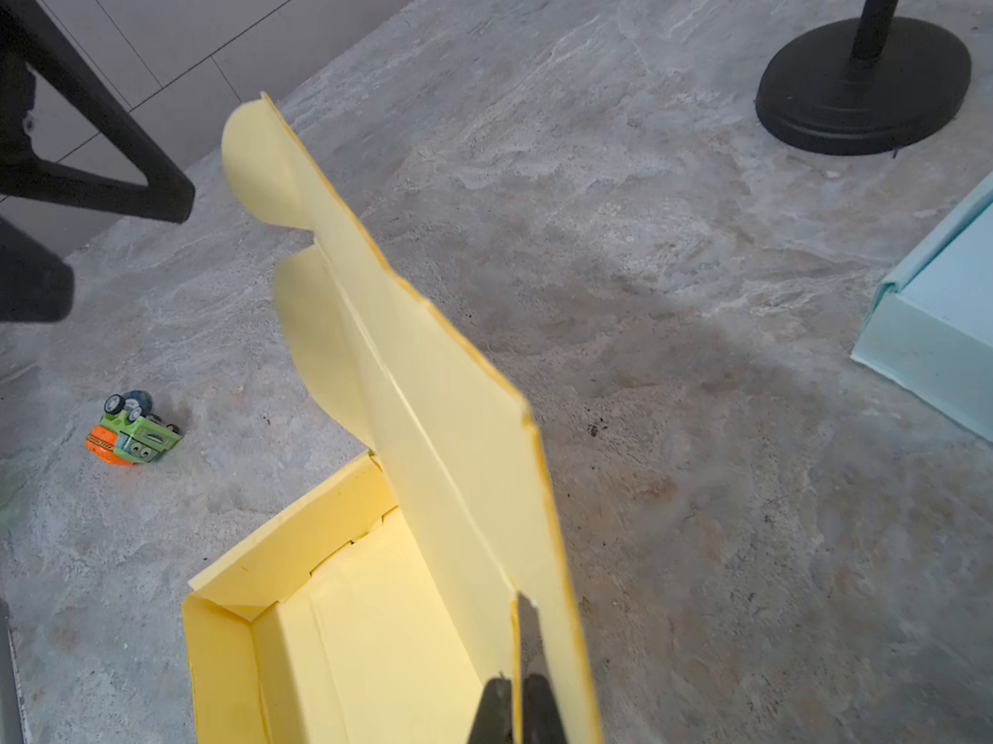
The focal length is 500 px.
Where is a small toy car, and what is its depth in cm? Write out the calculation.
Location: (132, 437)
Endpoints: (104, 405), (152, 459)
Size in pixels = √((152 − 104)² + (459 − 405)²) = 72 px
Real size ≈ 4.5 cm
Depth = focal length × real size ÷ size in pixels = 500 × 4.5 ÷ 72 = 31.2 cm
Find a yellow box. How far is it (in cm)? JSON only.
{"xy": [350, 623], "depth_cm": 24.6}
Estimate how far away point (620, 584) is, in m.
0.226
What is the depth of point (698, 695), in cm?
20.0
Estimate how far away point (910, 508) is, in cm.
21.1
